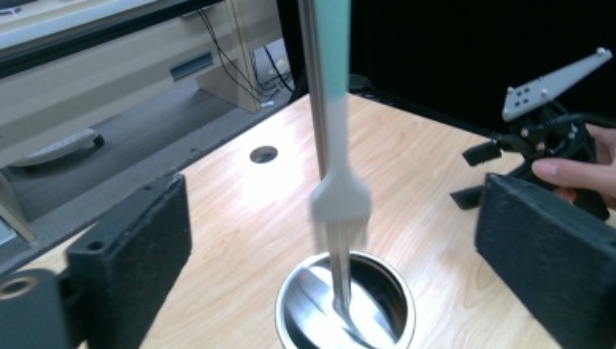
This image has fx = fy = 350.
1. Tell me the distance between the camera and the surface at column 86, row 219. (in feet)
approximately 4.5ft
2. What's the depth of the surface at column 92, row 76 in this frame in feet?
approximately 4.1ft
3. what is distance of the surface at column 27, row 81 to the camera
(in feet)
approximately 3.7ft
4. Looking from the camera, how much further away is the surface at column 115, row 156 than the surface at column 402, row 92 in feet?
approximately 1.6ft
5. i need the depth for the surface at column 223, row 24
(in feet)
approximately 5.0ft
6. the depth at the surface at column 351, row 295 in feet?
approximately 1.2ft
